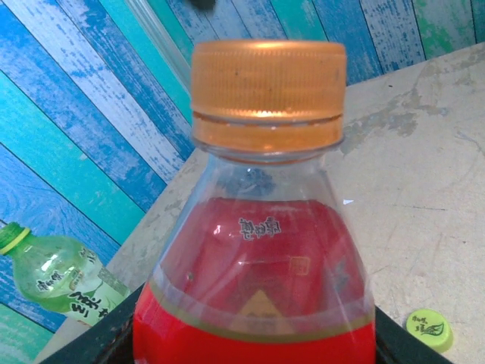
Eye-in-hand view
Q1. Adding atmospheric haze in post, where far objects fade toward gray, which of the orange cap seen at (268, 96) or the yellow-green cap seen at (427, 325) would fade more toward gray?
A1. the yellow-green cap

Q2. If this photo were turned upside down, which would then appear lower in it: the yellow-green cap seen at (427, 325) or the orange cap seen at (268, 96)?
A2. the orange cap

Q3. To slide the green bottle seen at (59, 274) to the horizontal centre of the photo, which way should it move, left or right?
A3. right

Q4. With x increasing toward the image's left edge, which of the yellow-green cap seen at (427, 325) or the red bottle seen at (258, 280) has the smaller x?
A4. the yellow-green cap

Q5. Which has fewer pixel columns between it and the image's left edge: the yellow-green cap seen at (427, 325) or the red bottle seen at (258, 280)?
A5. the red bottle

